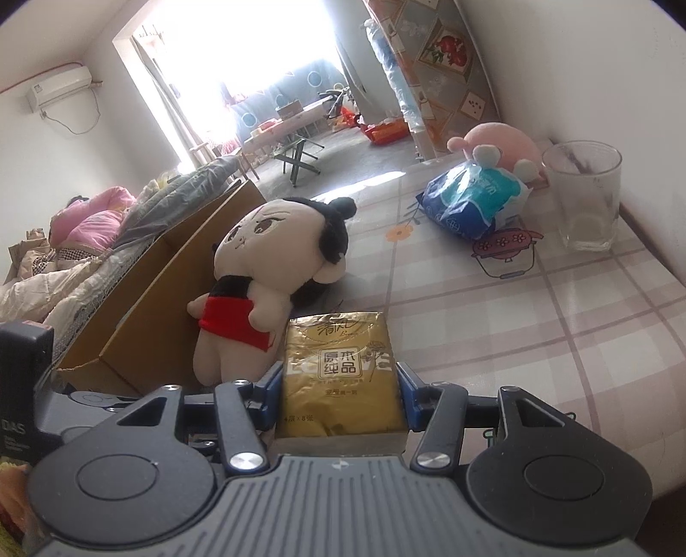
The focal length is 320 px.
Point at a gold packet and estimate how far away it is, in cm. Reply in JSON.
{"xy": [339, 387], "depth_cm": 10.9}
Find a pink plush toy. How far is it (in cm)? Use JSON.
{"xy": [520, 155], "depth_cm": 28.1}
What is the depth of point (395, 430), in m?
0.10
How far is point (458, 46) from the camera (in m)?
0.52
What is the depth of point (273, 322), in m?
0.26
